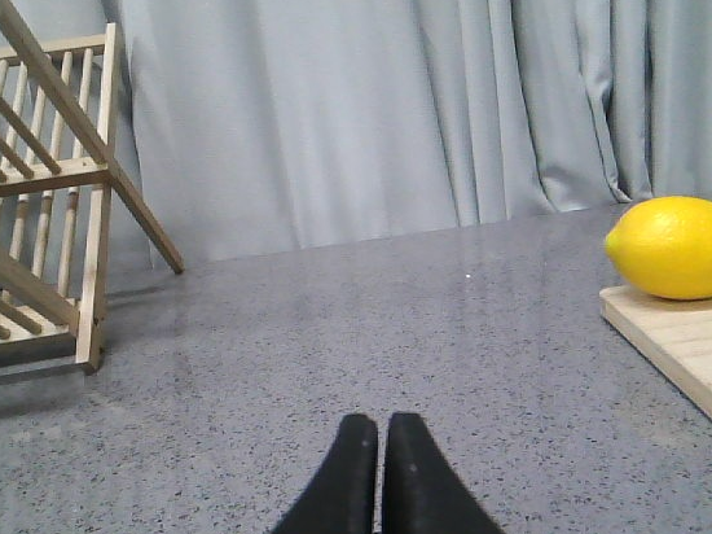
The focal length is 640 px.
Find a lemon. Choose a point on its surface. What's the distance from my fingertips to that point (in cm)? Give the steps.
Where the fingertips would meet: at (380, 459), depth ≈ 11.6 cm
Lemon: at (676, 245), depth ≈ 37.5 cm
Ahead = object depth - fingertip depth = 37.5 - 11.6 = 25.9 cm
Right of the fingertips ≈ 17.2 cm
Down from the fingertips ≈ -5.2 cm
Distance = sqrt(ahead^2 + right^2 + down^2) = sqrt(25.9^2 + 17.2^2 + (-5.2)^2) = 31.5 cm
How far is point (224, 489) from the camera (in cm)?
31.2
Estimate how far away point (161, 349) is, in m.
0.51
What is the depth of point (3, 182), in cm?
53.5
